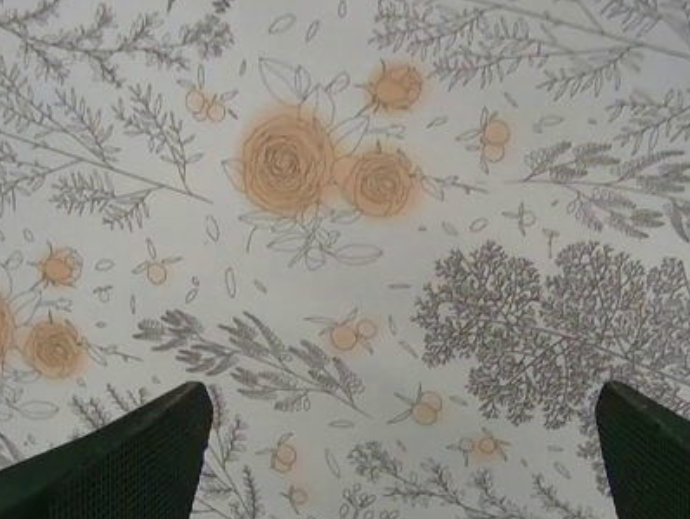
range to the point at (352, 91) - 288 millimetres.
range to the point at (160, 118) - 309 millimetres.
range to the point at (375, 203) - 289 millimetres.
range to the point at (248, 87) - 298 millimetres.
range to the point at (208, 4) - 300 millimetres.
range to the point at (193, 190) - 307 millimetres.
